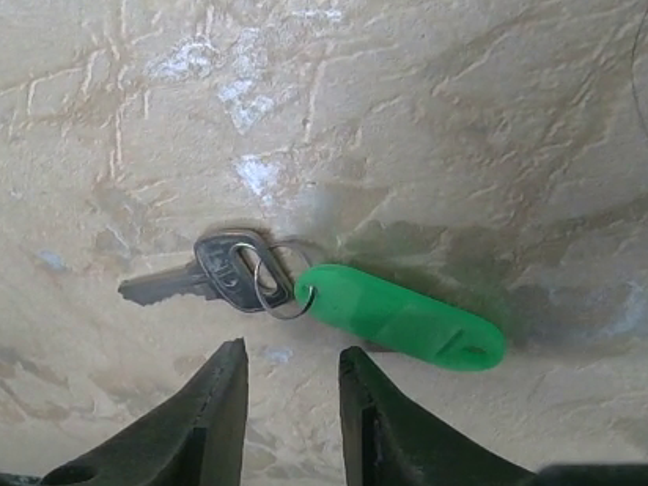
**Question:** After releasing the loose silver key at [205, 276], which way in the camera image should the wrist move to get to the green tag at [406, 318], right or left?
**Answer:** right

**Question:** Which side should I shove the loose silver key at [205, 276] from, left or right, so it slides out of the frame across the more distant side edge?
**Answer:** left

